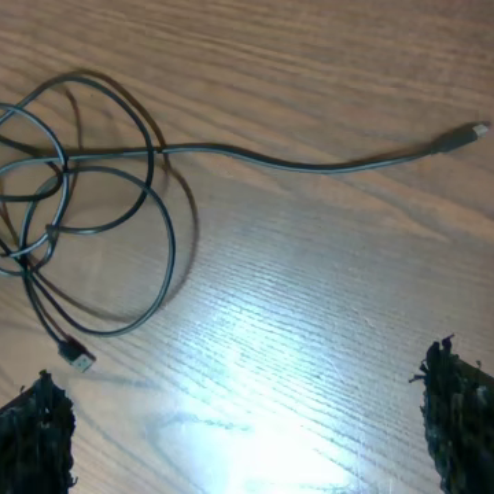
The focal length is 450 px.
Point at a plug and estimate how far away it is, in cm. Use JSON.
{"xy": [76, 356], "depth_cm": 39.6}
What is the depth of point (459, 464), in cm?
7.0
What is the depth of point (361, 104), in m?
0.286
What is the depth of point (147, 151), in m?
0.345
